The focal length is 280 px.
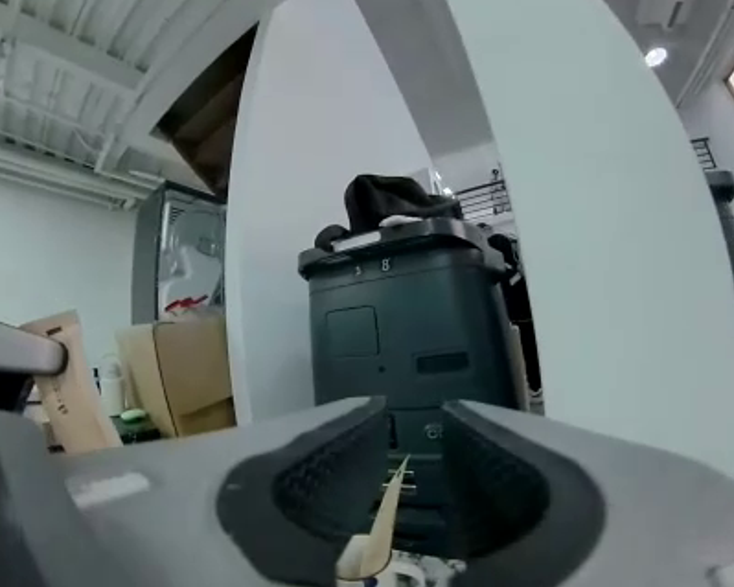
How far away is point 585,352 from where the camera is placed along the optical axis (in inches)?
8.16

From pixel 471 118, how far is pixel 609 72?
617.2 cm

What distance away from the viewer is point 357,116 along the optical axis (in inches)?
64.83

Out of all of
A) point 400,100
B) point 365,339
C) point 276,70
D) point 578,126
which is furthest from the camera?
point 400,100

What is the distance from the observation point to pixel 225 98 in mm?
1607

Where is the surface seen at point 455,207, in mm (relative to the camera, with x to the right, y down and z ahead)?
(296, -292, 876)

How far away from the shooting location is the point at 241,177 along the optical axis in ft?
2.927

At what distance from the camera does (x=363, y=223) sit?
2.563 feet

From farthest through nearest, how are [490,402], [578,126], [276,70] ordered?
[276,70]
[490,402]
[578,126]

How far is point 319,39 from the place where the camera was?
1.308 meters

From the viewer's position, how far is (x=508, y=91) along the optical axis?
241mm

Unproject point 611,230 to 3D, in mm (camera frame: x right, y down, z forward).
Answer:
(224, -53, 193)

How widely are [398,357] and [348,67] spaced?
78.68 inches

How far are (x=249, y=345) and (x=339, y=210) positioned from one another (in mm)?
793

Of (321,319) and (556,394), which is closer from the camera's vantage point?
(556,394)

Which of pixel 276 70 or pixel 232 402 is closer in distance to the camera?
pixel 232 402

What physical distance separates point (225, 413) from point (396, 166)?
2.054 m

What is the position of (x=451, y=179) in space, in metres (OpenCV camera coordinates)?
(1.981, -2.712, 6.036)

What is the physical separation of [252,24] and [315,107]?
618mm

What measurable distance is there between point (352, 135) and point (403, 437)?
1.616m

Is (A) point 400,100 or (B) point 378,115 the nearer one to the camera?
(B) point 378,115

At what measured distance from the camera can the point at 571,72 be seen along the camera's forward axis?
0.657ft

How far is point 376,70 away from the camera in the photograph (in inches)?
81.13
